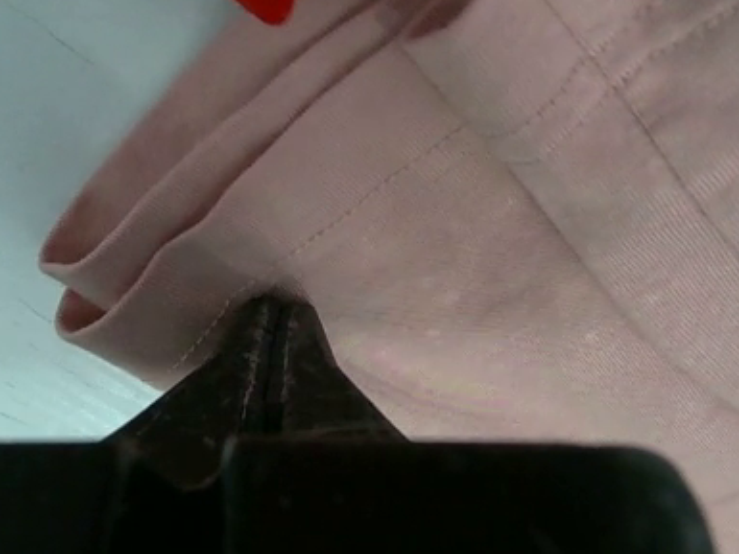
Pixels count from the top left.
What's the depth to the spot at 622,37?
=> Approximately 12.2 cm.
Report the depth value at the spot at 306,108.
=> Looks like 12.9 cm.
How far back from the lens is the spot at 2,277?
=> The depth is 14.1 cm.
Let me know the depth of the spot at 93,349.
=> It's 14.6 cm away.
